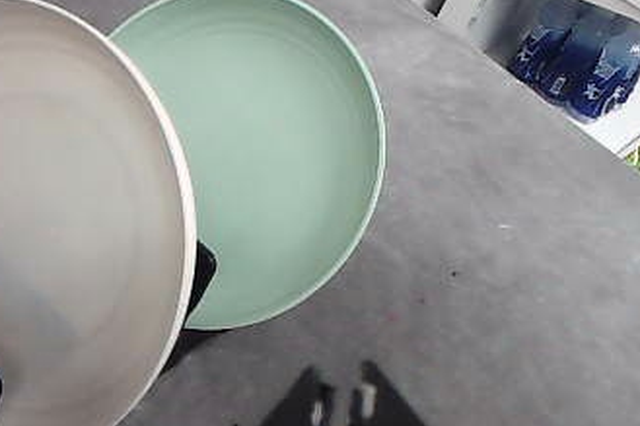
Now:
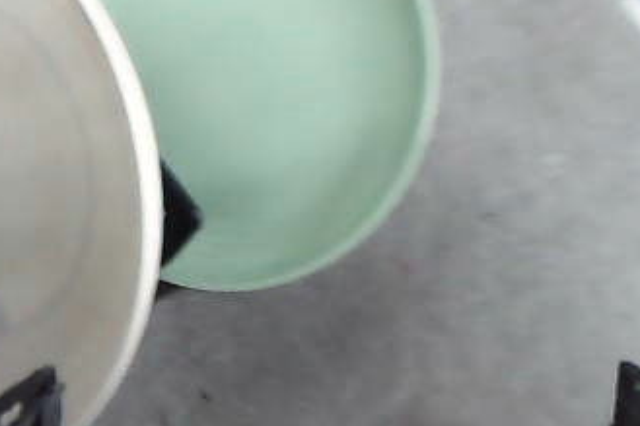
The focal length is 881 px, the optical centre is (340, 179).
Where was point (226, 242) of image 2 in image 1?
[234, 290]
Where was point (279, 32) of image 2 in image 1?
[257, 120]
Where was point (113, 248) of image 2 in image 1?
[157, 254]
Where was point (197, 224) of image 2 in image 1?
[214, 268]
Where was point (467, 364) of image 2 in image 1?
[457, 389]
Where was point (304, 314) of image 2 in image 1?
[309, 357]
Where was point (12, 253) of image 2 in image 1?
[76, 285]
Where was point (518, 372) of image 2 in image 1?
[503, 394]
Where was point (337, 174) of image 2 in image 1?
[319, 220]
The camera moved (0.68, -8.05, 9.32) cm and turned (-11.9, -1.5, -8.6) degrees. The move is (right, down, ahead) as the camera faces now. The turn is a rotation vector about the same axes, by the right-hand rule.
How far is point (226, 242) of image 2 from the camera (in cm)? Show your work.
In image 1: (234, 290)
Lens distortion: small
Without the rotation = (234, 290) rotated by (11.9, 1.5, 8.6) degrees = (256, 92)
Shift in y = 92 - 242 = -150 px
Pixels from centre = 92 - 179 = -87 px
Depth = (focal length * move down - pixels from centre * move ahead) / shift = (881 * (-8.05) - (-87) * 9.32) / (-150) = (-7092.05 - (-810.84)) / (-150) = -6281.21 / (-150) = 41.9 cm
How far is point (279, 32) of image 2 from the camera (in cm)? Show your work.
In image 1: (257, 120)
Lens distortion: small
Without the rotation = (257, 120) rotated by (11.9, 1.5, 8.6) degrees = (302, -79)
Shift in y = -79 - 32 = -111 px
Pixels from centre = -79 - 179 = -258 px
Depth = (focal length * move down - pixels from centre * move ahead) / shift = (881 * (-8.05) - (-258) * 9.32) / (-111) = (-7092.05 - (-2404.56)) / (-111) = -4687.49 / (-111) = 42.2 cm
